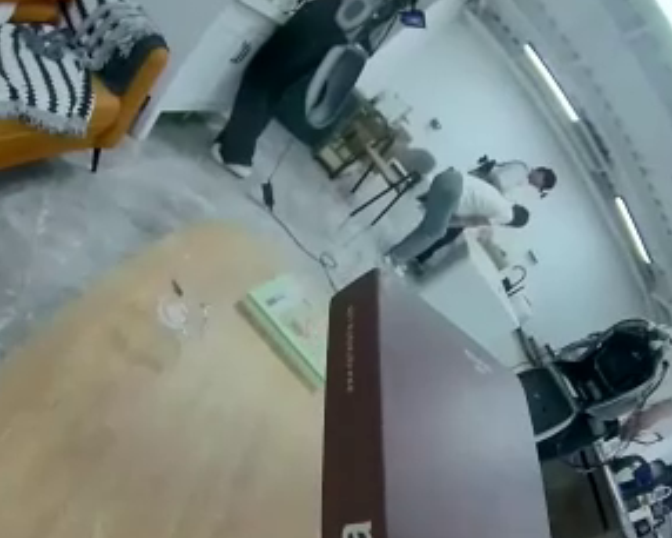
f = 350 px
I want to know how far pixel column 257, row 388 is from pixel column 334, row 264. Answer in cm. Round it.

174 centimetres

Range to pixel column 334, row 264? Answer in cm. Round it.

233 centimetres

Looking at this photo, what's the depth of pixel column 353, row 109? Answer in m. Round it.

3.17 metres

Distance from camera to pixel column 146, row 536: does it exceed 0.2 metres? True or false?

true

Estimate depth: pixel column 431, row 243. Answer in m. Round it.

2.92 metres

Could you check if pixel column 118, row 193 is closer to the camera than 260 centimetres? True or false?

true

